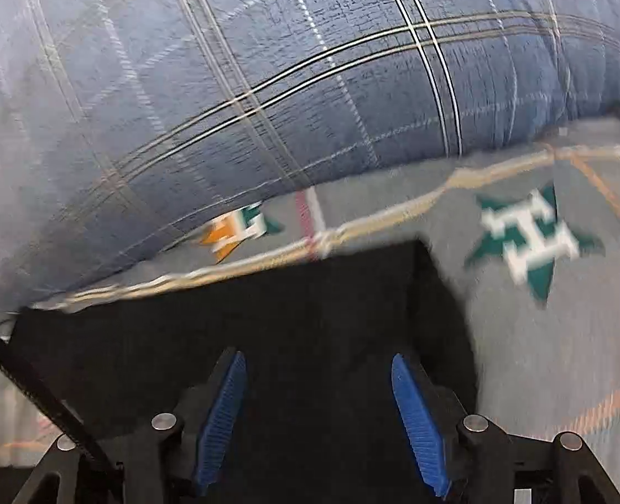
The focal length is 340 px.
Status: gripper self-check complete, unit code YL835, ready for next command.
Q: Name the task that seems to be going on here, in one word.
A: Grasping
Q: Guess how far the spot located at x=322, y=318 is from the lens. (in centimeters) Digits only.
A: 20.5
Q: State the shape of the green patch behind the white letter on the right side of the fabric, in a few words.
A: A pointed star
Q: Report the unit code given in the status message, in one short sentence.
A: The unit code is YL835.
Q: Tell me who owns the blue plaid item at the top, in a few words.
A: Can't tell from the photo
